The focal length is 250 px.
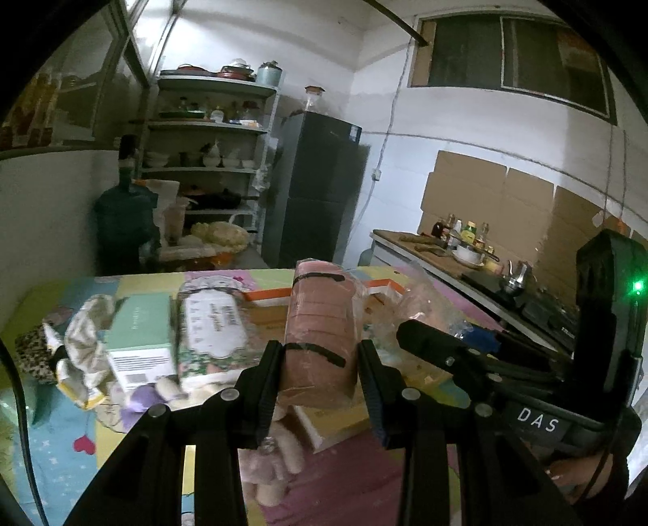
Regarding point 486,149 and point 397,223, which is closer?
point 486,149

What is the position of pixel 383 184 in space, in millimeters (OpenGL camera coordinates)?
(533, 845, -1984)

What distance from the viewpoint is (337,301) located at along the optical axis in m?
0.134

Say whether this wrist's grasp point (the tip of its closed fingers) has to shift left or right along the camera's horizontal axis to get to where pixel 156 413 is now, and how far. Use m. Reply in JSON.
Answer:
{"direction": "left", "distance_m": 0.054}

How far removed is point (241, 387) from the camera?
0.271 feet

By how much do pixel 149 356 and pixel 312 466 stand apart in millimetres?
165

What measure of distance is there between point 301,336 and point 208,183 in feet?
7.073

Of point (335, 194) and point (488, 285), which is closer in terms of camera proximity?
point (488, 285)

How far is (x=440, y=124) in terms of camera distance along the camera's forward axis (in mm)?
1412

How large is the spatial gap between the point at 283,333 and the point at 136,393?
203 mm

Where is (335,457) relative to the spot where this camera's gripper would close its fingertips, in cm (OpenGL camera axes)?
(1.2, -11.9, -4.8)

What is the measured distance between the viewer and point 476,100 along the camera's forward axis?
1.113m

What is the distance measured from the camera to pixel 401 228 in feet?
6.195

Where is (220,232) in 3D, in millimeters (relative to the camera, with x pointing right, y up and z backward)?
(-525, 259, -1192)

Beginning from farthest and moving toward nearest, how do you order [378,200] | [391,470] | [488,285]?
[378,200] > [488,285] > [391,470]

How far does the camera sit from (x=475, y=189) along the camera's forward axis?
1.288 meters

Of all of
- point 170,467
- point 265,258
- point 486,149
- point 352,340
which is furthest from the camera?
point 265,258

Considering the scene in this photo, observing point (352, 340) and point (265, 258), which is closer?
point (352, 340)

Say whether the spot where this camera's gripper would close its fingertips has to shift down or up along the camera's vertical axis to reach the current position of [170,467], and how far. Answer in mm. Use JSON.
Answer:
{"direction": "down", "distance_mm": 19}

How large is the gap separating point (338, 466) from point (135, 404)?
17.8 centimetres

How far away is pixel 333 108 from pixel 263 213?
1.372m

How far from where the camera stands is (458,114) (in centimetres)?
126.8

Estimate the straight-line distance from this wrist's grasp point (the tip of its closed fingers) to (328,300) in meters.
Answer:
0.025

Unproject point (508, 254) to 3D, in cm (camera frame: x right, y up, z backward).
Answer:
(110.3, 16.4, -115.6)

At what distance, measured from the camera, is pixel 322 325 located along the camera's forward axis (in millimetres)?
119

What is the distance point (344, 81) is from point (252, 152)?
1.347 m

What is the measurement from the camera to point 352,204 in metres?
2.272
